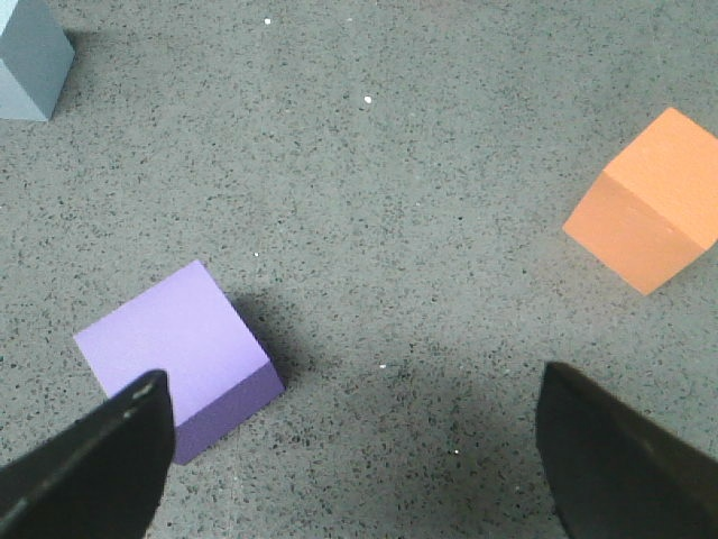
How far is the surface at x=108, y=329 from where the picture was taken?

~23.8 cm

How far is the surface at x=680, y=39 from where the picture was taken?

~39.6 cm

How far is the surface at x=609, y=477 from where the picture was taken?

~8.9 cm

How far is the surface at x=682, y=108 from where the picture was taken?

~37.0 cm

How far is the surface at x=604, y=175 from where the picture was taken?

~27.6 cm

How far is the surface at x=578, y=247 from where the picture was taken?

~32.4 cm

